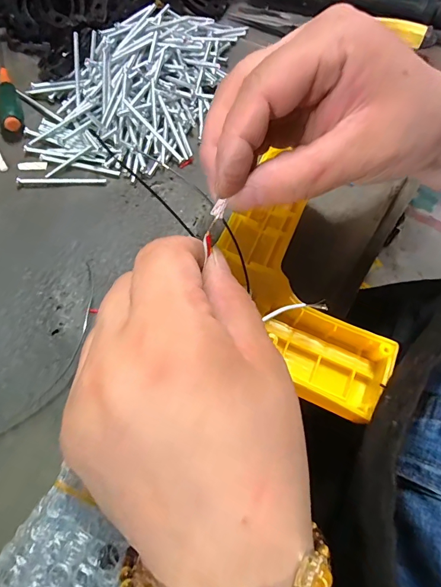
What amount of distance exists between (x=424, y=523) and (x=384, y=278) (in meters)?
1.157

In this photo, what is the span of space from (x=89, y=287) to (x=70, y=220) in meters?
0.053

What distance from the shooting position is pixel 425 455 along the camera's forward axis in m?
0.154

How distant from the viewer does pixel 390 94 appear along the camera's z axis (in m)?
0.147

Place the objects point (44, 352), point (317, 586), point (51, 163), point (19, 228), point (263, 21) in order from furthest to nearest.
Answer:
point (263, 21) > point (51, 163) > point (19, 228) > point (44, 352) > point (317, 586)

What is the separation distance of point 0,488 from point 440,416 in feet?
0.639

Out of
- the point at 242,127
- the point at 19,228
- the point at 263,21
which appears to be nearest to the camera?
the point at 242,127

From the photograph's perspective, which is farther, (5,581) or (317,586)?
(5,581)

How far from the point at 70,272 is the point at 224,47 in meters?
0.265

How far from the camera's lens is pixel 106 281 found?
22.9cm

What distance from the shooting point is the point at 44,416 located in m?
0.195

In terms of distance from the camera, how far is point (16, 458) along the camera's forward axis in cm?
18.5

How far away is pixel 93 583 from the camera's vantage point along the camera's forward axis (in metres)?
0.151

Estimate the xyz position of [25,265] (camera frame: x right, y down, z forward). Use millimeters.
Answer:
(-120, -17, 228)

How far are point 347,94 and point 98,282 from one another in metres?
0.165

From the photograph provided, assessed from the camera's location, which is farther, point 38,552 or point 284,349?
point 284,349

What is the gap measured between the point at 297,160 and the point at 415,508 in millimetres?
139

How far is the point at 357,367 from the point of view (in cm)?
21.2

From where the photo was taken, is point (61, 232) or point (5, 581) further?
point (61, 232)

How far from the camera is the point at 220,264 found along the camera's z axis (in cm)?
16.9

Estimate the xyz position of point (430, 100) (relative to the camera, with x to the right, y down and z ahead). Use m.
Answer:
(0.086, -0.079, 0.155)

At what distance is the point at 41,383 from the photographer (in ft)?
0.661

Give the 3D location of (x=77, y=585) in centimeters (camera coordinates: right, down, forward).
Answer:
(-5.4, 11.0, 15.0)
